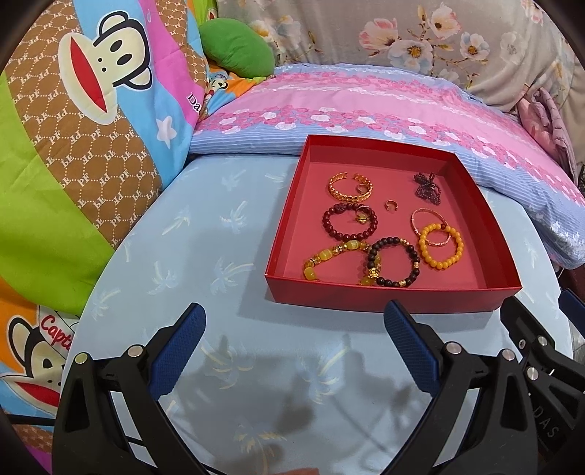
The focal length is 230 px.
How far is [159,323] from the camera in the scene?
0.190 meters

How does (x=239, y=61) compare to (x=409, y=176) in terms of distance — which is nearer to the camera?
(x=409, y=176)

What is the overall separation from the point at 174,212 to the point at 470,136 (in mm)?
631

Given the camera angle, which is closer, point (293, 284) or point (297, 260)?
point (293, 284)

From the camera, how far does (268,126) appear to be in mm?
376

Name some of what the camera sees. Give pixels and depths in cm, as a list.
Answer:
- shallow red tray (380,301): 16.6 cm
- blue table (205,234): 26.6 cm

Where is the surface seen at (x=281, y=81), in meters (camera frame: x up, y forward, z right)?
(0.540, 0.644, -0.039)

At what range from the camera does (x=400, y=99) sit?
501 mm

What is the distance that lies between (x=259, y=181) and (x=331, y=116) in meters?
0.216

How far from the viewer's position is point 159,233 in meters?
0.272

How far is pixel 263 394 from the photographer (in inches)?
5.85

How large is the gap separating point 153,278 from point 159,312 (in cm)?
4.9

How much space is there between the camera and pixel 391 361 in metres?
0.156

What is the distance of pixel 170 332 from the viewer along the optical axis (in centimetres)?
7.1

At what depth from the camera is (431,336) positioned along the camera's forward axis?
0.069 m

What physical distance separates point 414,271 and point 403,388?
0.114m

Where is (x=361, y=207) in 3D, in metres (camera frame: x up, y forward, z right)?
(0.036, 0.266, 0.085)

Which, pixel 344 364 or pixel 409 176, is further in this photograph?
pixel 409 176
